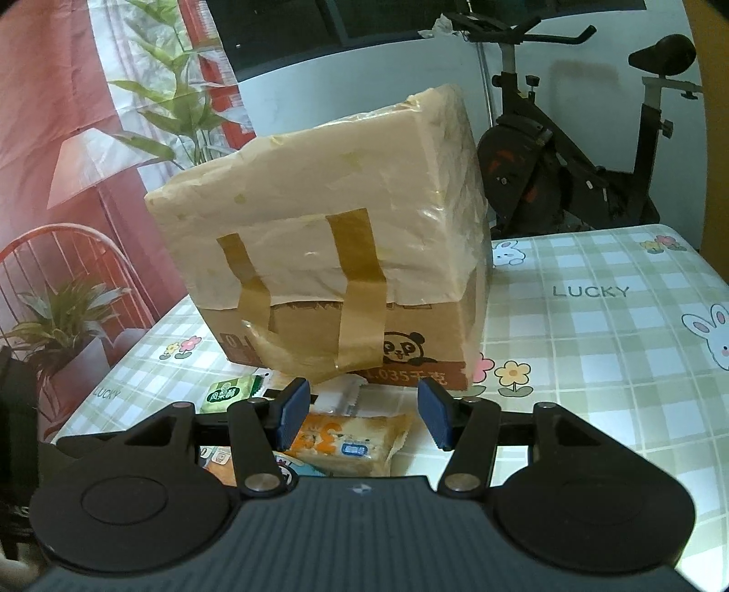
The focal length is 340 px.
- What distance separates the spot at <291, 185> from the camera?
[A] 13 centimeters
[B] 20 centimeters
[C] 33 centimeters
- [B] 20 centimeters
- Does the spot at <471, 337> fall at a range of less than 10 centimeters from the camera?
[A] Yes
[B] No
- [B] No
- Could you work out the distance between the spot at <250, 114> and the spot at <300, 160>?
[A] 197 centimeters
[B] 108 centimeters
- [B] 108 centimeters
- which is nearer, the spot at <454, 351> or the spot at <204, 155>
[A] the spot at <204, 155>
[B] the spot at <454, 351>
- [B] the spot at <454, 351>
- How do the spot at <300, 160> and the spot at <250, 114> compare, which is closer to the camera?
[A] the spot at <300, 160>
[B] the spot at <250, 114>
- [A] the spot at <300, 160>
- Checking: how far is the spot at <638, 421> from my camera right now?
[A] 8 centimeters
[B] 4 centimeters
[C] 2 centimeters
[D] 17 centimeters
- [D] 17 centimeters
